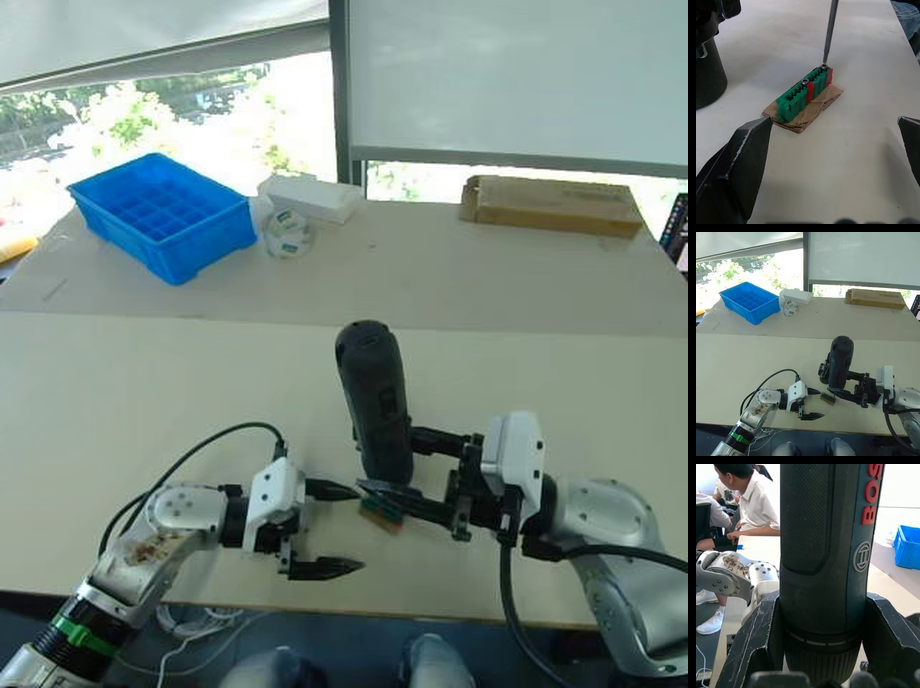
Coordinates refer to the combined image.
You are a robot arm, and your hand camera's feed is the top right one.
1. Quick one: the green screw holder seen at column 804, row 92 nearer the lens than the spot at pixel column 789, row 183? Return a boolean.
False
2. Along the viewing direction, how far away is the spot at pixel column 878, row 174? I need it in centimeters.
I'd say 9.0 cm.
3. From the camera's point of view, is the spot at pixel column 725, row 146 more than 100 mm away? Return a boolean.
False
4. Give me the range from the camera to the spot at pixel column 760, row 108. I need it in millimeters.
About 120 mm.
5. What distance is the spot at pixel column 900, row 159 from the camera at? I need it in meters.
Approximately 0.096 m.
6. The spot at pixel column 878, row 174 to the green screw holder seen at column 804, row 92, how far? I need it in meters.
It's about 0.060 m.
